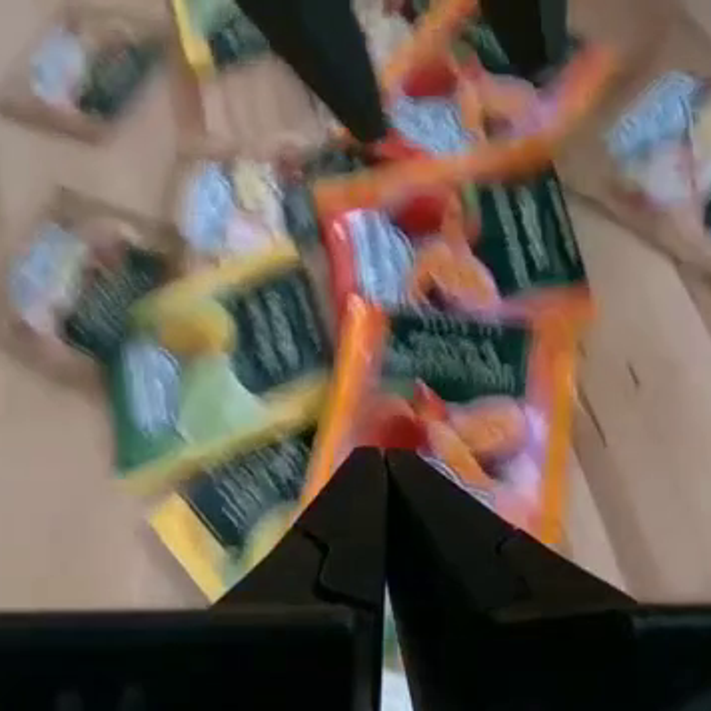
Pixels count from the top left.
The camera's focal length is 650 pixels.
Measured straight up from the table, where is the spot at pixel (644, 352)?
0.0 cm.
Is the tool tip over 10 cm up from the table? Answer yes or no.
No.
